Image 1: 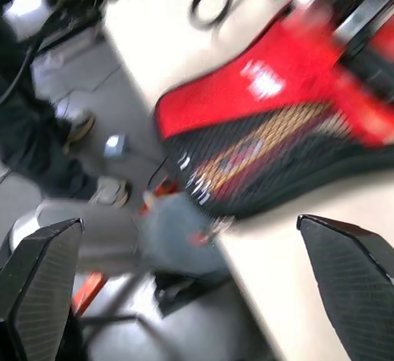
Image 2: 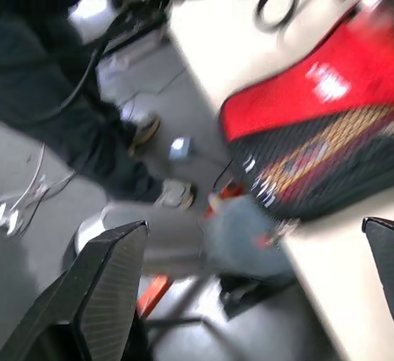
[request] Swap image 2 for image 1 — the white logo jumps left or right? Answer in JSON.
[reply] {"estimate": "left"}
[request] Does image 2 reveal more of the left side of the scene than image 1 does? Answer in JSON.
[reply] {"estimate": "yes"}
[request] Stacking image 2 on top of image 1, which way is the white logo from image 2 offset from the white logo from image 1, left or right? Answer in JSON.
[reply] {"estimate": "right"}
